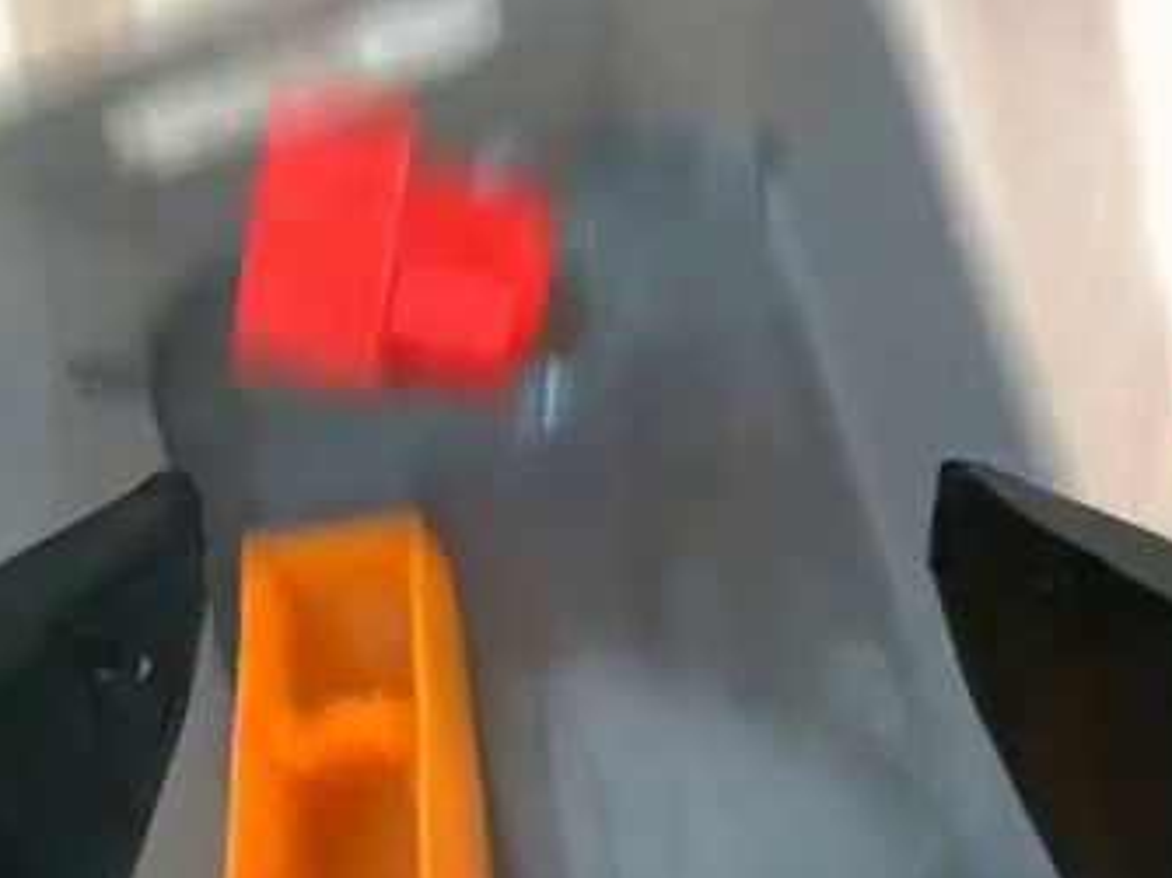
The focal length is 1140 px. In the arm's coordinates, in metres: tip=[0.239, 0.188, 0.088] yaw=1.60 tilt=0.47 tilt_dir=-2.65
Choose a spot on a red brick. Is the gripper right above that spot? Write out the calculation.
Red brick: pixel (393, 243)
Spot straight below the gripper: (666, 470)
Offset right in the picture ~ -0.028 m
Offset up in the picture ~ 0.032 m
Picture right, in the arm's axes = (cos(yaw), sin(yaw)) = (cos(1.60), sin(1.60)) = (-0.029, 1.000)
Picture up, in the arm's axes = (-sin(yaw), cos(yaw)) = (-1.000, -0.029)
Move = offset right * picture right + offset up * picture up = -0.028 * (-0.029, 1.000) + 0.032 * (-1.000, -0.029) = (-0.031, -0.029) m
Goal = tip + move = (0.239, 0.188) + (-0.031, -0.029) = (0.208, 0.159) m
Length of the move = sqrt((-0.031)**2 + (-0.029)**2) = 0.042 m
Lined up (within 0.02 m)? 0.042 >= 0.02, so no
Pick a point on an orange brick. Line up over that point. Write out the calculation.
Orange brick: pixel (358, 746)
Spot straight below the gripper: (666, 470)
Offset right in the picture ~ -0.044 m
Offset up in the picture ~ -0.042 m
Picture right, in the arm's axes = (cos(yaw), sin(yaw)) = (cos(1.60), sin(1.60)) = (-0.029, 1.000)
Picture up, in the arm's axes = (-sin(yaw), cos(yaw)) = (-1.000, -0.029)
Move = offset right * picture right + offset up * picture up = -0.044 * (-0.029, 1.000) + (-0.042) * (-1.000, -0.029) = (0.043, -0.043) m
Goal = tip + move = (0.239, 0.188) + (0.043, -0.043) = (0.282, 0.145) m
Length of the move = sqrt(0.043**2 + (-0.043)**2) = 0.061 m
Lined up before the move (within 0.02 m)? 0.061 >= 0.02, so no
